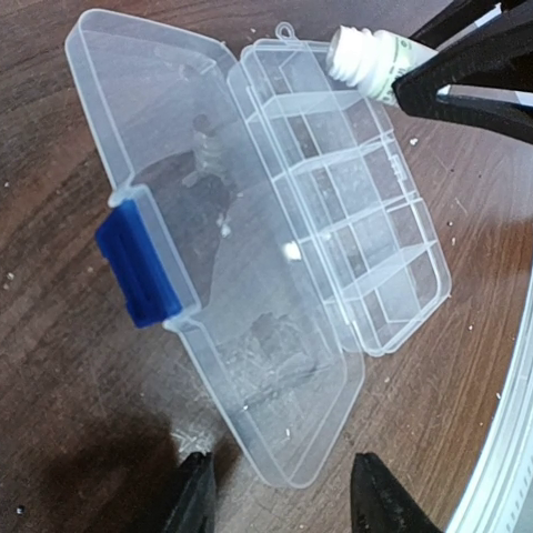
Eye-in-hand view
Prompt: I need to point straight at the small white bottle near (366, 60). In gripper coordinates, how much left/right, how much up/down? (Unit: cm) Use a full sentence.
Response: The alignment correction needed for the small white bottle near (366, 60) in the end effector's frame is 3.1 cm to the right and 11.1 cm up.

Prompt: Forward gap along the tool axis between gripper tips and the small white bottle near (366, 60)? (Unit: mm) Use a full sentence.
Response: The approach depth from the fingertips to the small white bottle near (366, 60) is about 82 mm.

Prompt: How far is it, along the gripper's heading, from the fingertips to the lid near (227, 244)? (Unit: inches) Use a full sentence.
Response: Along the gripper's pointing direction, the lid near (227, 244) lies ahead of the fingertips by 1.9 in.

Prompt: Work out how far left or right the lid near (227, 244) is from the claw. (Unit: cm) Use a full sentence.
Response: Measured left/right from the fingertips, the lid near (227, 244) sits 1.8 cm to the left.

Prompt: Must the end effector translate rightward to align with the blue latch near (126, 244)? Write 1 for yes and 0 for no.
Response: 0

